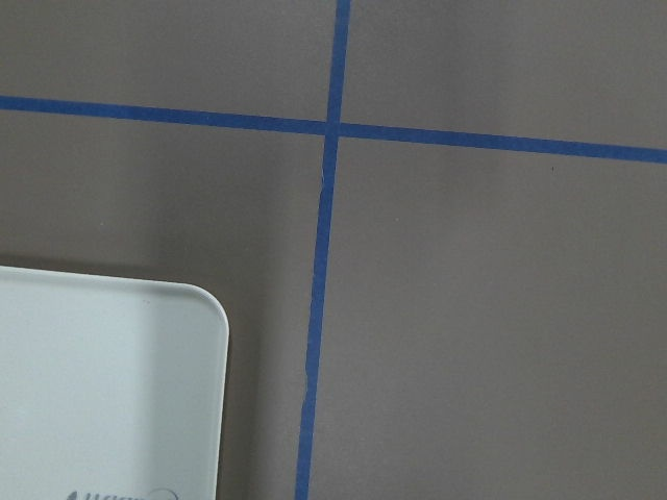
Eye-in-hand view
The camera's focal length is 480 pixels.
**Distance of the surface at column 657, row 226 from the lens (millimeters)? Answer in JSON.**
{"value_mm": 359}

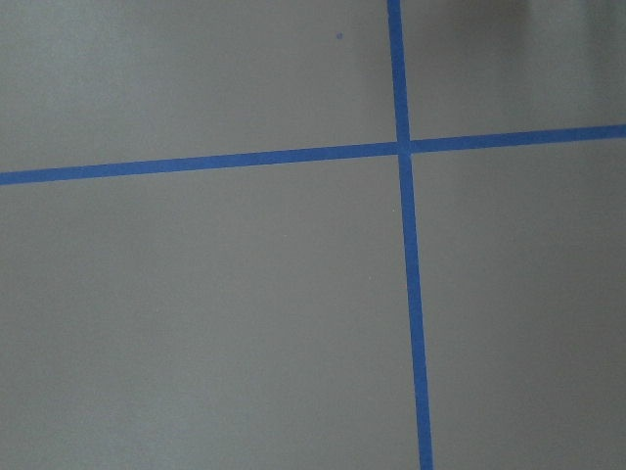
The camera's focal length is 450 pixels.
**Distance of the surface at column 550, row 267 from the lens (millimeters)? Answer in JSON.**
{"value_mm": 347}

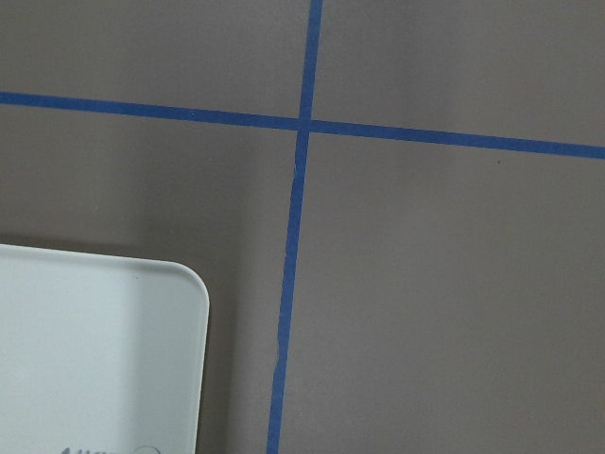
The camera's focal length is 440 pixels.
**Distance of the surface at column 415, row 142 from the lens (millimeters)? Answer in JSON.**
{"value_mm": 366}

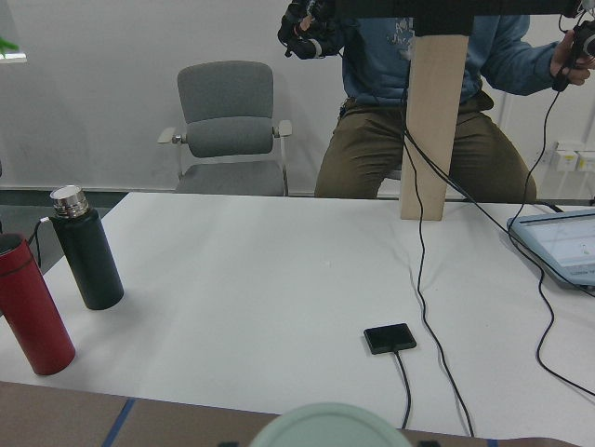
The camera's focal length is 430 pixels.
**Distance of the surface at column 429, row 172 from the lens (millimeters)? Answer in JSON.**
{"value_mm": 937}

